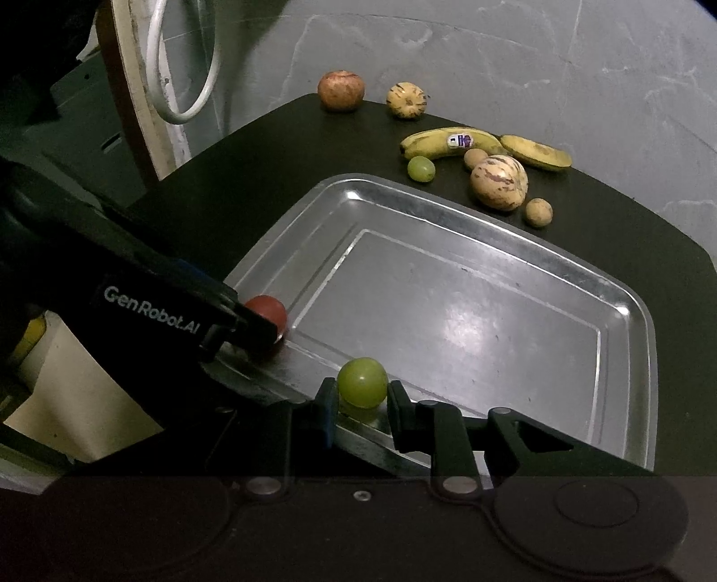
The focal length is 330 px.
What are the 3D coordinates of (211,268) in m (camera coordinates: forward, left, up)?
(0.243, 0.122, 0.029)

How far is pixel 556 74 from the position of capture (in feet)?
0.982

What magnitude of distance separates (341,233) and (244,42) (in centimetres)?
47.7

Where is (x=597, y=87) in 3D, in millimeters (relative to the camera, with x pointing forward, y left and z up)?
(282, -288, 275)

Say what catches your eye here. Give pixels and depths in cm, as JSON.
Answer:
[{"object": "green grape", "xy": [362, 382], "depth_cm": 14.8}]

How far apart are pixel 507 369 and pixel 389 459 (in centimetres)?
10.1

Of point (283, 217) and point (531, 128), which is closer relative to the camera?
point (283, 217)

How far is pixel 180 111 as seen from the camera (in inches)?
19.64

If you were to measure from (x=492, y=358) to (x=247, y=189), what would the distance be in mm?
263

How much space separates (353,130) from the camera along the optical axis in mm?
376

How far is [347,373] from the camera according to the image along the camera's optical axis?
0.499ft

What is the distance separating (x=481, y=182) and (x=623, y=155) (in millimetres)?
277

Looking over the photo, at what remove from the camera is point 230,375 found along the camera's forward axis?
180 mm

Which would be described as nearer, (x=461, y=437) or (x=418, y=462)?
(x=461, y=437)

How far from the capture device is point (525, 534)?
3.9 centimetres

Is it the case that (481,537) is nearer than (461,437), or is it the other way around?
(481,537)

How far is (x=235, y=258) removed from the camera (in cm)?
25.0

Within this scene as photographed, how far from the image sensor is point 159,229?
26.6 cm
